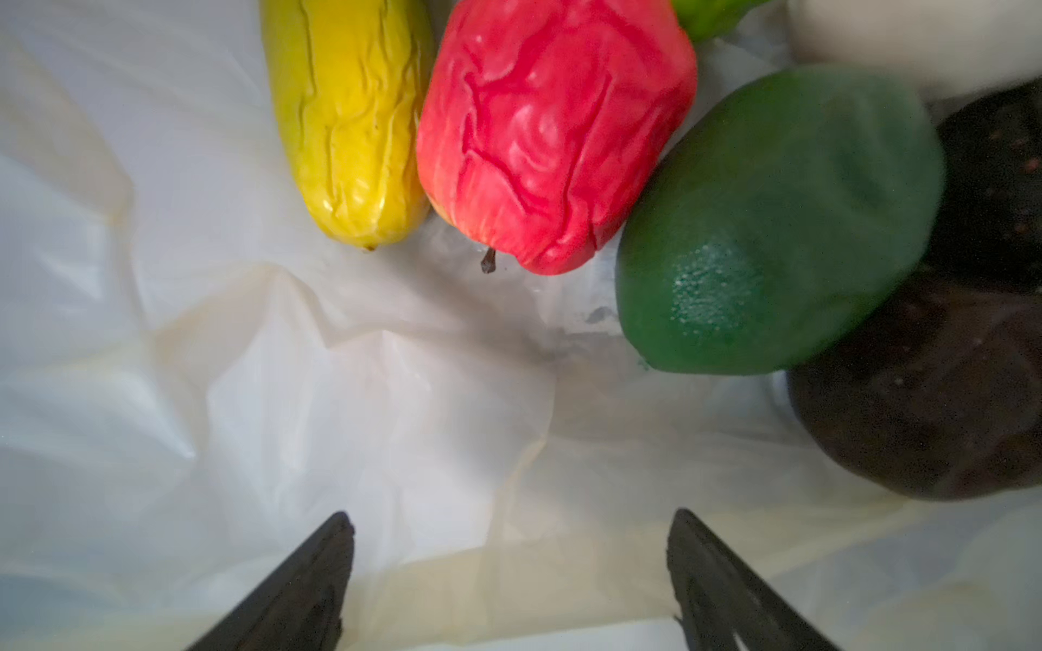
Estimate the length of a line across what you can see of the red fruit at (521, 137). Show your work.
Real size ≈ 6.1 cm
Opposite edges: (417, 137), (668, 137)
Size in pixels = 668 - 417 = 251 px
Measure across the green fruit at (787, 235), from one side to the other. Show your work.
Real size ≈ 5.9 cm
Opposite edges: (692, 131), (863, 319)
Size in pixels = sqrt((863 - 692)^2 + (319 - 131)^2) = 254 px
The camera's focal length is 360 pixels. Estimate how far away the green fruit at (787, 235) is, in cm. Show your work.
Depth = focal length * real size / size in pixels = 360 * 5.9 / 254 = 8.4 cm
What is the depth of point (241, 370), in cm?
16.4
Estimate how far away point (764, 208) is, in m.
0.079
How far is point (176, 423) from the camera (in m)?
0.169
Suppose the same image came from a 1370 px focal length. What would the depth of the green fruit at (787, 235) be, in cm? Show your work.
Depth = focal length * real size / size in pixels = 1370 * 5.9 / 254 = 31.8 cm
